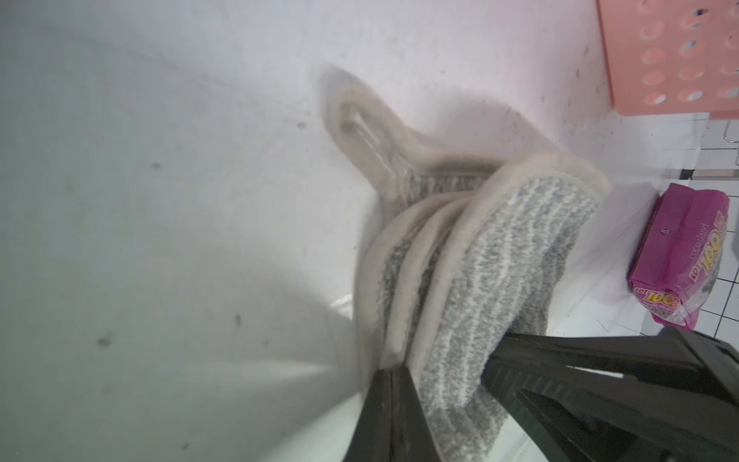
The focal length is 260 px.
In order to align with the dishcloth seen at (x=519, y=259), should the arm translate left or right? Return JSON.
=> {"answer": "right"}
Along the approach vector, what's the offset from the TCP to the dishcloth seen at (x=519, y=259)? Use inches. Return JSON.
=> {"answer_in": 1.0}
